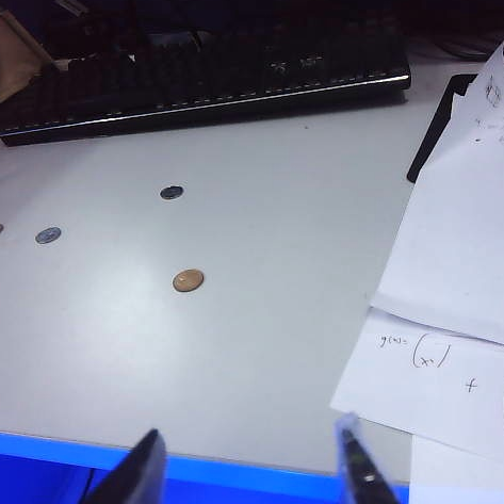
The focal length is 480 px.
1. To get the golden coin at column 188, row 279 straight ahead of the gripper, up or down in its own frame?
down
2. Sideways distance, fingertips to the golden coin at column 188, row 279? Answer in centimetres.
6.6 centimetres left
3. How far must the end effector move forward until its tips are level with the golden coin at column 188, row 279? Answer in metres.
0.195 metres
